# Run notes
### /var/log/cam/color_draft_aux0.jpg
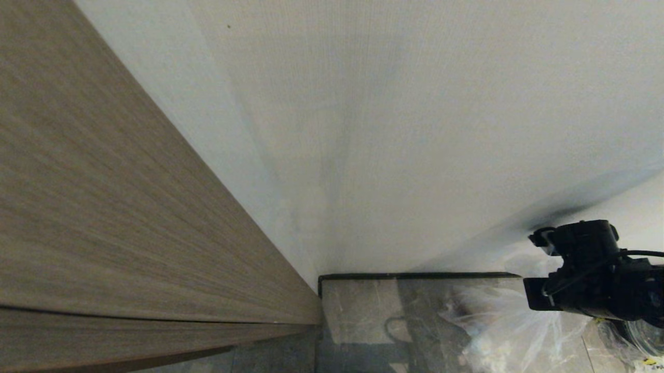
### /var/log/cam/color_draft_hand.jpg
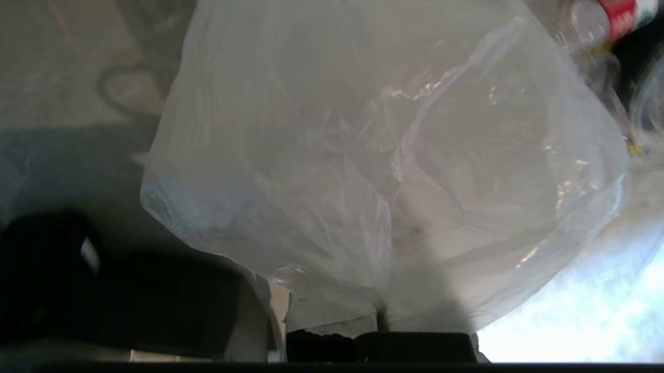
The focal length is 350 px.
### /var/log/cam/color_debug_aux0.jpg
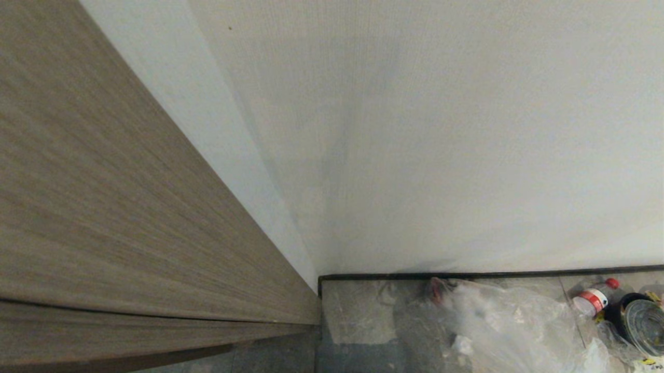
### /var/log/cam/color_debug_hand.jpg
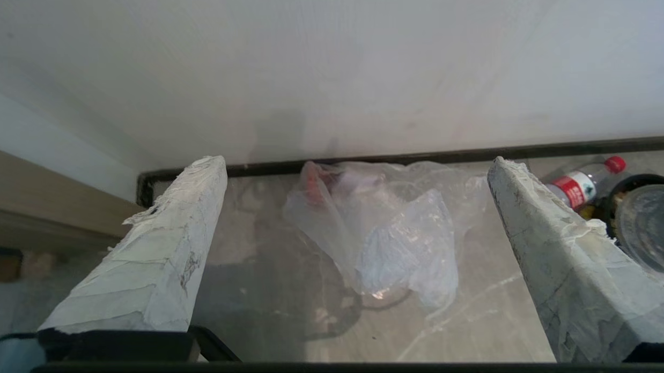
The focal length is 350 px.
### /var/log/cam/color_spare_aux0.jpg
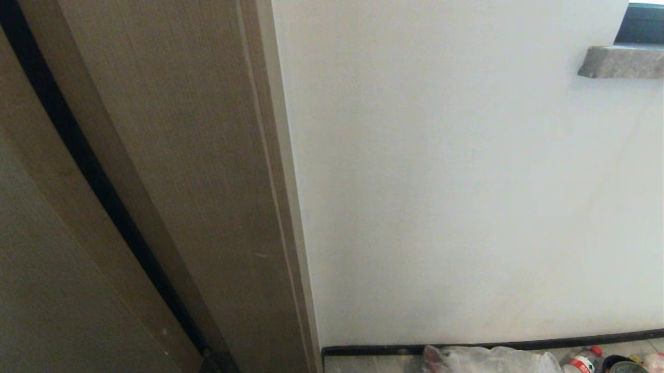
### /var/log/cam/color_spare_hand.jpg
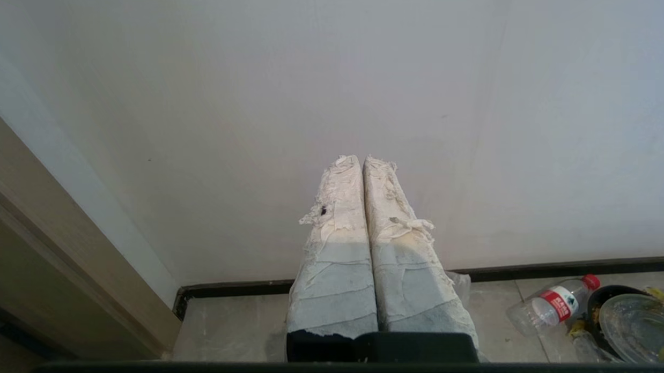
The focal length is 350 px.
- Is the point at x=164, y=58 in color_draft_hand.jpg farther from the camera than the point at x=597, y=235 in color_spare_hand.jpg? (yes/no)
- no
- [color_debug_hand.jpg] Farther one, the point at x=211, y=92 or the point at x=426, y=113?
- the point at x=426, y=113
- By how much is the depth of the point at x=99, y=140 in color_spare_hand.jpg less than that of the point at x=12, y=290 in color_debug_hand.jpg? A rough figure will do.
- 14 centimetres
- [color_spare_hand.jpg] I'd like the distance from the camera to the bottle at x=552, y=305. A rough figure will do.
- about 71 centimetres
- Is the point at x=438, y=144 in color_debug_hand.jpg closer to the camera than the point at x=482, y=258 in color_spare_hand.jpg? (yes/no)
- yes
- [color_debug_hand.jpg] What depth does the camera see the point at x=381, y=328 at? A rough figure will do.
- about 62 centimetres
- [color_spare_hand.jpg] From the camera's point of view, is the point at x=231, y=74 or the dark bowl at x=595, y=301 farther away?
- the dark bowl at x=595, y=301
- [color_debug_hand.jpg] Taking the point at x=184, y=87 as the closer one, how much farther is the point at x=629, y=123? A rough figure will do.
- about 16 centimetres
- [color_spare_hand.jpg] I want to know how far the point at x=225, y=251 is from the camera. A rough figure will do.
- about 76 centimetres
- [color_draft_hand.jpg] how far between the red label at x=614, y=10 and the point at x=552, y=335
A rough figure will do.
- about 73 centimetres
